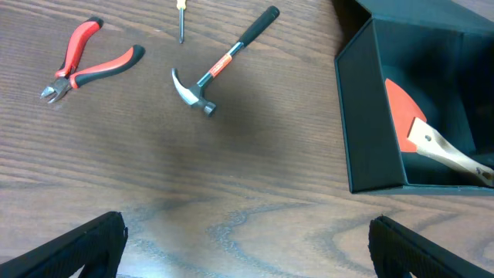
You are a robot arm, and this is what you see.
Input: How far must I translate sideways so my jaws align with the hammer @ (193, 93)?
Output: 6.0cm to the left.
Input: To get the tool pointing straight at the pliers @ (71, 79), which way do I go and by how much?
Output: 18.1cm to the left, 1.5cm up.
Input: Does the end effector have to travel left to line up with the wooden handle @ (434, 147)? (Y/N)
Output: N.
Input: Ignoring left-right and up-down, how far ahead of the fingers along the gripper's axis is the hammer @ (193, 93)?
Output: 19.6cm.
Input: How much farther forward along the gripper's axis is the wooden handle @ (434, 147) than the fingertips?
Output: 20.0cm.
Input: Estimate how much forward motion is left before the fingertips come level with the pliers @ (71, 79).
Output: 18.3cm.
